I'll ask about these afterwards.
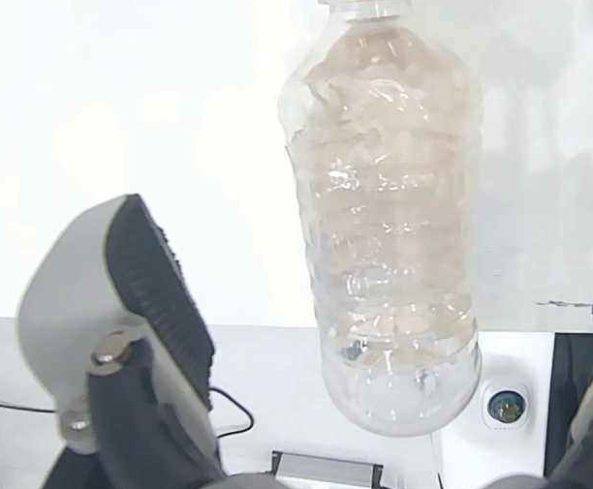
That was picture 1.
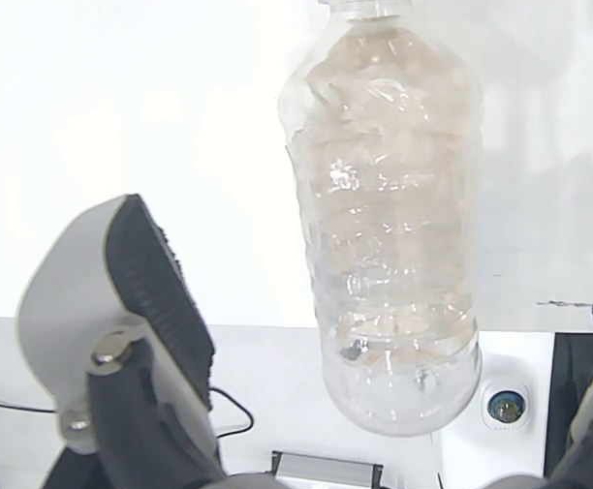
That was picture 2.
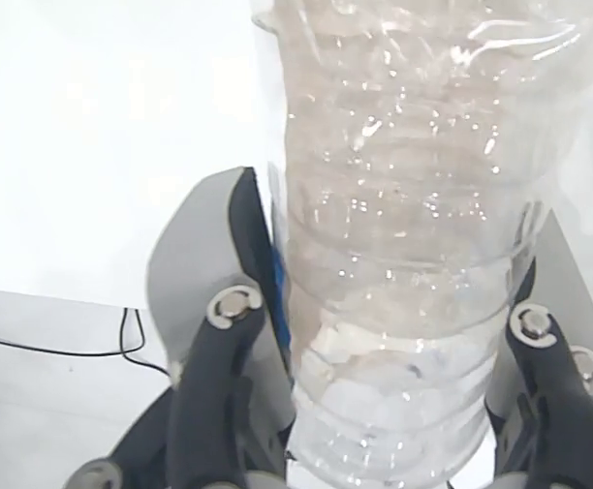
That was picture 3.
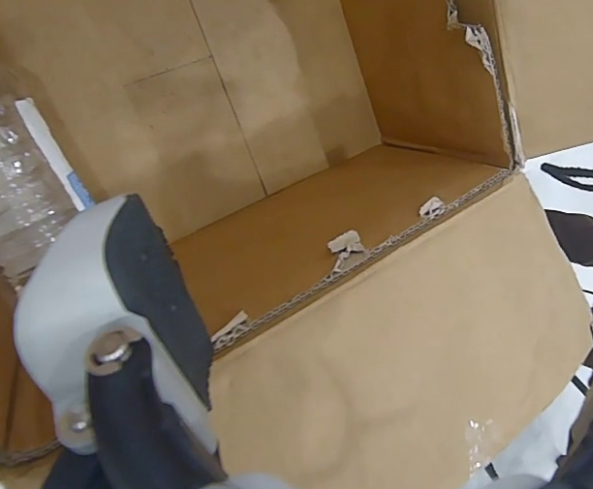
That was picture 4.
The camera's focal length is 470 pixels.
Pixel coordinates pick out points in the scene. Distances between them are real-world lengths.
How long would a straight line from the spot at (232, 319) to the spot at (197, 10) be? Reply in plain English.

Close to 8.5 inches.

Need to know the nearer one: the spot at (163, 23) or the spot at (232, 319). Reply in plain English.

The spot at (232, 319).

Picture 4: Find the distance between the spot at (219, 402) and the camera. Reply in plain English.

That's 8.5 inches.

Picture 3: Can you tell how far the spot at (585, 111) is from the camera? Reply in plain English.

It's about 4.4 inches away.

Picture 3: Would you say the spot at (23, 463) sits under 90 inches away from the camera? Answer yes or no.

yes

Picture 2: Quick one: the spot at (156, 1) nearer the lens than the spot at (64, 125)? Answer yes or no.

yes

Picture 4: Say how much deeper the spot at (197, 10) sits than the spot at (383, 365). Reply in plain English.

Looks like 3.5 inches.

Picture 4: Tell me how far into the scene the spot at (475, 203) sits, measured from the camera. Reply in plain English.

Approximately 9.9 inches.

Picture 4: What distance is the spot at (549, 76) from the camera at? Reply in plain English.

The depth is 9.7 inches.

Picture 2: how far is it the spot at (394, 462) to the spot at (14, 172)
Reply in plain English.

My estimate is 45.2 inches.

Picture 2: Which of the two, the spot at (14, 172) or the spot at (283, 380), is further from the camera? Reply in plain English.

The spot at (283, 380) is further away.

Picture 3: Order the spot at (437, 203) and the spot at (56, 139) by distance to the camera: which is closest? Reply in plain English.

It's the spot at (437, 203).

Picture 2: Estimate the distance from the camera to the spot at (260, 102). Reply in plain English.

Roughly 7.6 inches from the viewpoint.

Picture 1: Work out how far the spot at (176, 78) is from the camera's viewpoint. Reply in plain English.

Depth: 7.8 inches.

